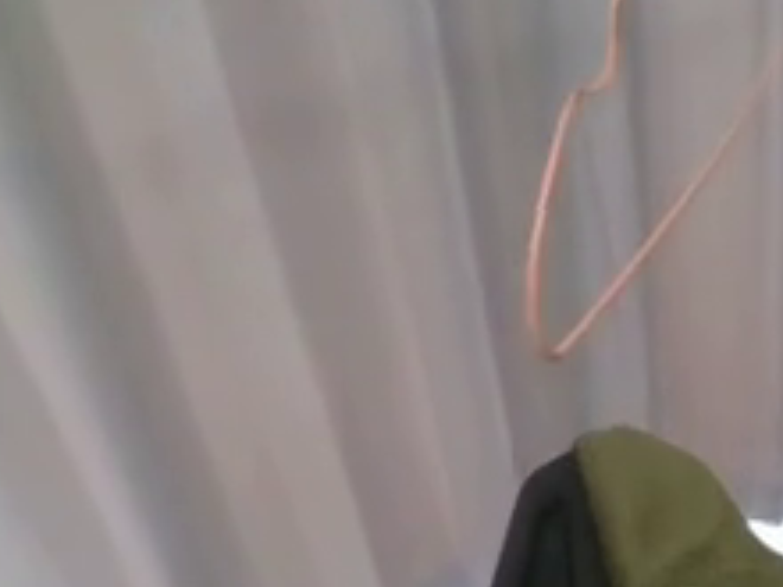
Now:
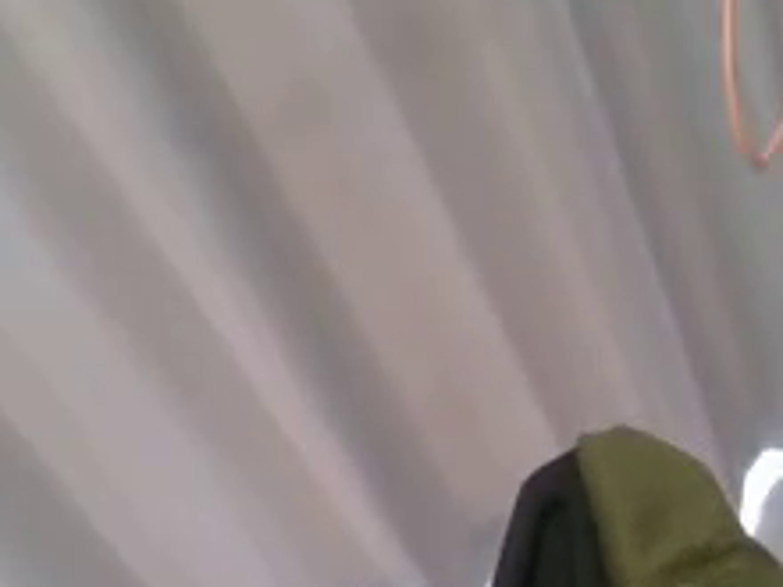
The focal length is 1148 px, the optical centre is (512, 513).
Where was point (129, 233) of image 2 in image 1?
out of view
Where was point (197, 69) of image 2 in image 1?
[56, 105]
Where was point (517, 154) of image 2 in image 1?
[374, 254]
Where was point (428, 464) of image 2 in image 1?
[233, 543]
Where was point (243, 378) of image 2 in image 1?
[51, 425]
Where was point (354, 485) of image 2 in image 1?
[151, 553]
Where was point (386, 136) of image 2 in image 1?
[243, 211]
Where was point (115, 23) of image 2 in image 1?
out of view
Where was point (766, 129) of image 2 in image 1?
[620, 277]
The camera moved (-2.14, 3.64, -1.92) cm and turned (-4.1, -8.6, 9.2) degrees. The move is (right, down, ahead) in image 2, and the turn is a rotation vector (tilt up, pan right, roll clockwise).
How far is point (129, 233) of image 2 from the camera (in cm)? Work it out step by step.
Same point in image 1: out of view, so can't triangulate
Depth by eye ≈ 120.8 cm
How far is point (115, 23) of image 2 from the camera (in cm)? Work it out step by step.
Same point in image 1: out of view, so can't triangulate
Depth by eye ≈ 108.9 cm
